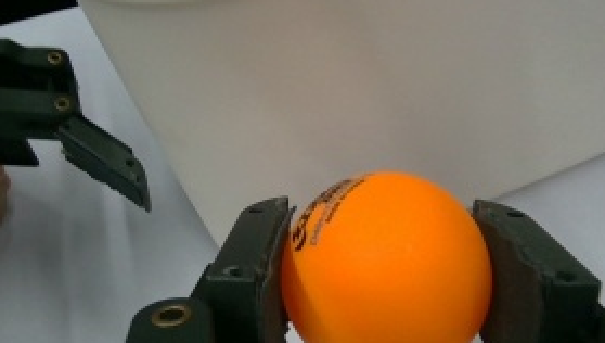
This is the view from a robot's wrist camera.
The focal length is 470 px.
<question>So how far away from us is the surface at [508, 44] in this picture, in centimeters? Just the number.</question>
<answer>14.1</answer>
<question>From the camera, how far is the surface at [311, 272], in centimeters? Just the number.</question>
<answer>8.1</answer>
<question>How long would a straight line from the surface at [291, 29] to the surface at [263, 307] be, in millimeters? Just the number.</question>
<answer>66</answer>
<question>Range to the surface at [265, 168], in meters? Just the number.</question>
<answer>0.153</answer>
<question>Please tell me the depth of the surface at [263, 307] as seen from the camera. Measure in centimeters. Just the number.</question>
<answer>7.2</answer>
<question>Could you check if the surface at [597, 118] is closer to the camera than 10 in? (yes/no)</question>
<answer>yes</answer>
